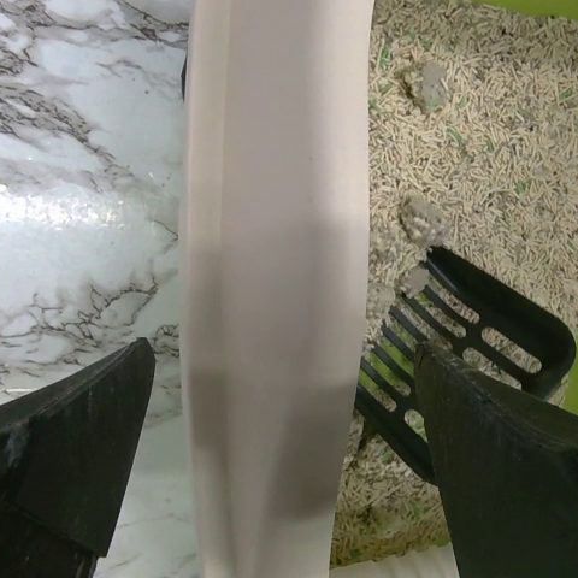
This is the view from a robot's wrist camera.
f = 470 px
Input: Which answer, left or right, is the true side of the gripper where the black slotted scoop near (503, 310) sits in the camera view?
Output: right
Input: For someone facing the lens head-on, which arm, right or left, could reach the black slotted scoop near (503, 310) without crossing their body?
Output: left
